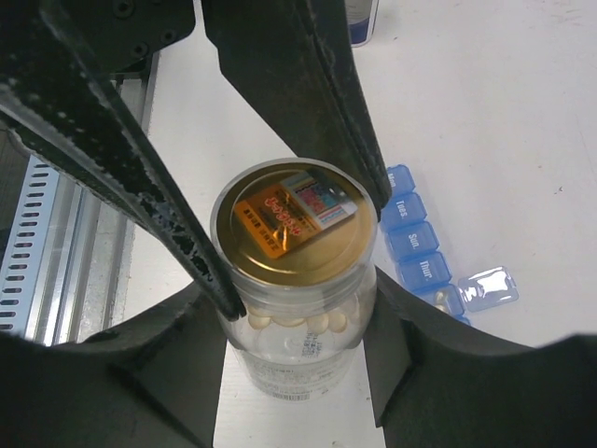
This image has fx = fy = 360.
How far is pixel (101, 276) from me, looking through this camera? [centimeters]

~34 centimeters

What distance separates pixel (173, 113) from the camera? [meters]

~0.39 meters

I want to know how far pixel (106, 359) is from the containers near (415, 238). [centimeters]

~29 centimeters

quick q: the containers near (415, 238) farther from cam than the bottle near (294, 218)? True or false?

true

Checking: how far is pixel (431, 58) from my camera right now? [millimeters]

~399 millimeters

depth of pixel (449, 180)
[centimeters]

~35 centimeters

